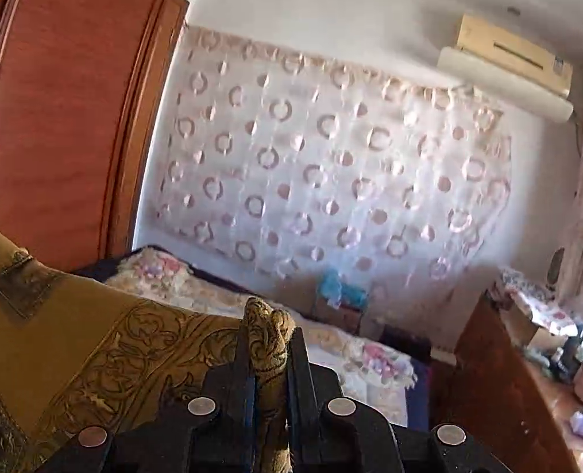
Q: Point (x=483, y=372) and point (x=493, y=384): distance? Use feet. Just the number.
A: 0.5
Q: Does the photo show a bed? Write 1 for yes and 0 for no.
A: 1
